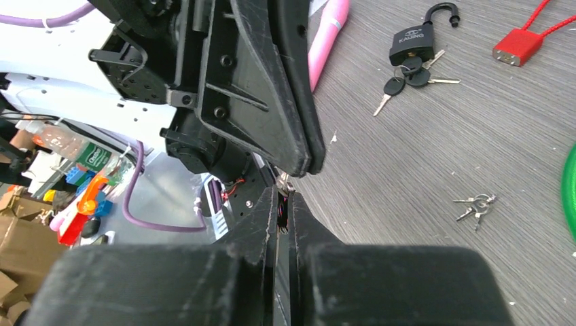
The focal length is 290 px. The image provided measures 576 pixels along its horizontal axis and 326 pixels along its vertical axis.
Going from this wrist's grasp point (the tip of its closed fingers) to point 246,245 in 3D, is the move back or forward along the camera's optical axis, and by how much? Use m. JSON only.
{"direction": "back", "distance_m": 0.070}

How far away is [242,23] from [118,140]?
698mm

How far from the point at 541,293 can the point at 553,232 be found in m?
0.051

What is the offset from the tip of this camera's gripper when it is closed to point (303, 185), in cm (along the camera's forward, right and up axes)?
(27.1, 2.3, -1.4)

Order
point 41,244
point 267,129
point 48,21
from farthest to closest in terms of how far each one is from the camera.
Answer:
point 41,244, point 48,21, point 267,129

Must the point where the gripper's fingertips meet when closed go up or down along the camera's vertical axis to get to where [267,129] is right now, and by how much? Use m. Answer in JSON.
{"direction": "up", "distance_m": 0.034}

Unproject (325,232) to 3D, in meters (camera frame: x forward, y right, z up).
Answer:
(0.091, 0.011, -0.021)

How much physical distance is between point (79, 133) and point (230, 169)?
1.406 ft

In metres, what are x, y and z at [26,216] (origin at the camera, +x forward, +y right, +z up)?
(2.745, -2.482, -0.491)

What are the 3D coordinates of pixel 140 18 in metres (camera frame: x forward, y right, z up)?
(0.217, -0.112, 0.109)

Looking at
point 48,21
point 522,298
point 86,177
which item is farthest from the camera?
point 86,177

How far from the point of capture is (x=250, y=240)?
0.273ft

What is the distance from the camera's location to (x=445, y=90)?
362mm

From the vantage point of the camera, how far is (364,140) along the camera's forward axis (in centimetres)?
39.8

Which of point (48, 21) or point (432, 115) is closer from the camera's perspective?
point (48, 21)

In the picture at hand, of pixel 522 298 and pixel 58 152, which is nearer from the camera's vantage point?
pixel 522 298

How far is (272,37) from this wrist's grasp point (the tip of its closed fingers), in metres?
0.086

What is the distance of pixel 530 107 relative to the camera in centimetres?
29.8

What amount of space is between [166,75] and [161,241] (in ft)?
1.273

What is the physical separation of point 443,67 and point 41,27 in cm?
45.3

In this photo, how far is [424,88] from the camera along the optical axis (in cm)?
38.1

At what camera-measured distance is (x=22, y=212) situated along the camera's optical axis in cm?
277.2

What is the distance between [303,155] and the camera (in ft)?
0.428

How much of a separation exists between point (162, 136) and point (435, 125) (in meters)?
0.344

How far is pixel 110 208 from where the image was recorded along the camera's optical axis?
2.416 ft

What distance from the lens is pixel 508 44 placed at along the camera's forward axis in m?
0.323

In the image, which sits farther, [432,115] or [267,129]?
[432,115]
